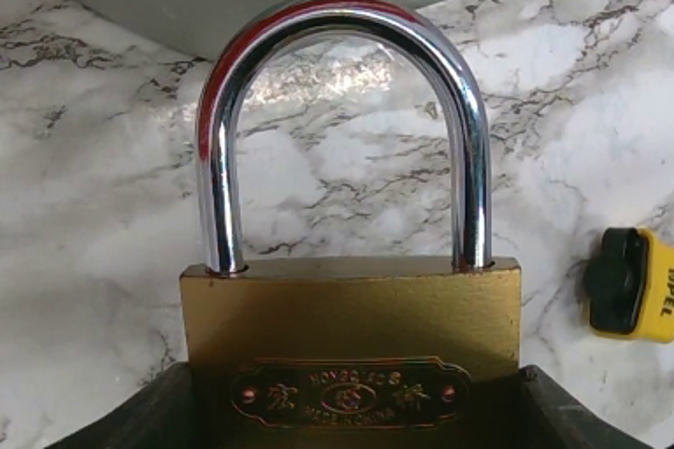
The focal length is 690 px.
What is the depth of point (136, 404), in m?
0.119
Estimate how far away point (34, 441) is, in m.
0.212
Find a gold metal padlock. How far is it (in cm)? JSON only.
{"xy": [357, 374], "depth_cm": 13.4}
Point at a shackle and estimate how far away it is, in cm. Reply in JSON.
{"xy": [283, 30], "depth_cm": 12.4}
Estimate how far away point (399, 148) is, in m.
0.260
